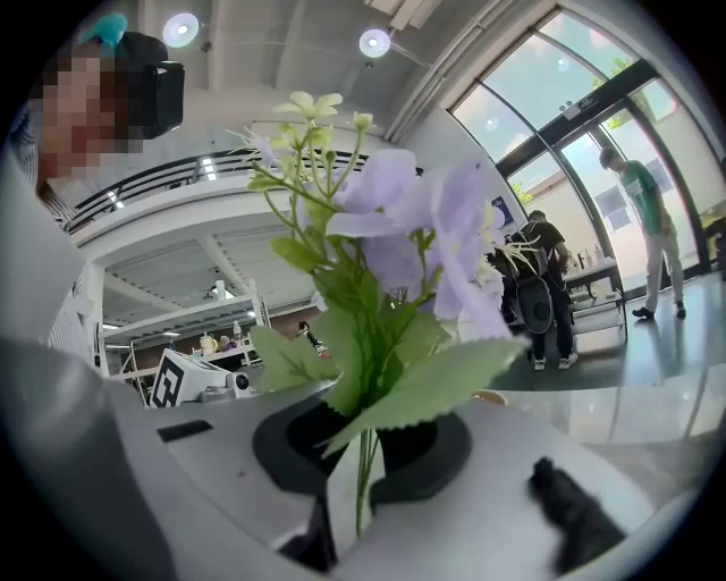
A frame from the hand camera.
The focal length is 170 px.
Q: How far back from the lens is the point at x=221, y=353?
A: It's about 1123 mm away.
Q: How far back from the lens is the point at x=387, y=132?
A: It's about 3180 mm away.
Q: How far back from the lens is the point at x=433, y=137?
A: It's about 2769 mm away.
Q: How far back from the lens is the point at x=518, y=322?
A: It's about 2183 mm away.
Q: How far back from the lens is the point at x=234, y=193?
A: It's about 1387 mm away.
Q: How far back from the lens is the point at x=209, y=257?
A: It's about 2088 mm away.
